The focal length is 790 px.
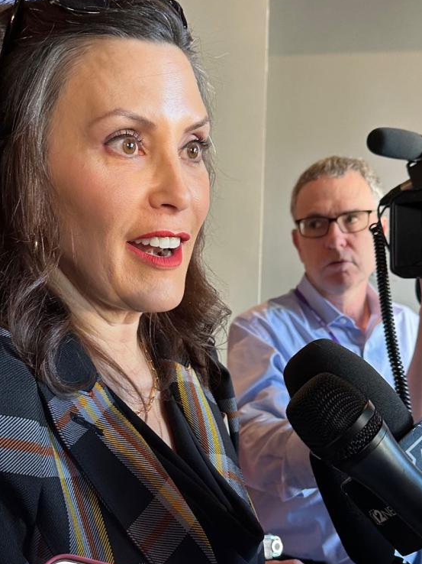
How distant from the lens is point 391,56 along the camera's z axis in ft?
8.23

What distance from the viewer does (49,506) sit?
0.50m

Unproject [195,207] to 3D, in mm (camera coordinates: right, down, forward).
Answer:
(-14, -65, 707)

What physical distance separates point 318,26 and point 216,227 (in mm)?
709

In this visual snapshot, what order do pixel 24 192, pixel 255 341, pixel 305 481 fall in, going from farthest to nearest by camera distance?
1. pixel 255 341
2. pixel 305 481
3. pixel 24 192

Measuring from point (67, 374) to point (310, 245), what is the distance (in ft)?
3.97

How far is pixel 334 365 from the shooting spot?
1.56ft

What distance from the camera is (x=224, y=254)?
239cm

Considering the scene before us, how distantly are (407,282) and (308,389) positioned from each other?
2.07m

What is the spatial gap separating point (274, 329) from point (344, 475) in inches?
38.4

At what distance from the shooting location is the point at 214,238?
7.79ft

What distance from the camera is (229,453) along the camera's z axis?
2.46ft

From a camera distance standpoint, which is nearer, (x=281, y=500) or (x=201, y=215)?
(x=201, y=215)

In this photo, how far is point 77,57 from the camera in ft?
2.27

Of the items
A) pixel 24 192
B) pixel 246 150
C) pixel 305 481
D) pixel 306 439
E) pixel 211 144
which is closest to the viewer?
pixel 306 439

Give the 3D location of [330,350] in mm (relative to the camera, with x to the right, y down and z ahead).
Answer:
(75, 43, 495)

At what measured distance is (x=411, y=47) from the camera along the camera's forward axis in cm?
250

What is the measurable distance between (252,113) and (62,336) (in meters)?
1.86

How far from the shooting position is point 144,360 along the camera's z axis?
79 cm

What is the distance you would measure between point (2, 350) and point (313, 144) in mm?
2048

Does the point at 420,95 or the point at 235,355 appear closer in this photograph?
the point at 235,355

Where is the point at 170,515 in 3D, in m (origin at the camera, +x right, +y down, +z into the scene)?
(-0.03, 0.16, 0.54)

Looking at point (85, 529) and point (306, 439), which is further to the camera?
point (85, 529)
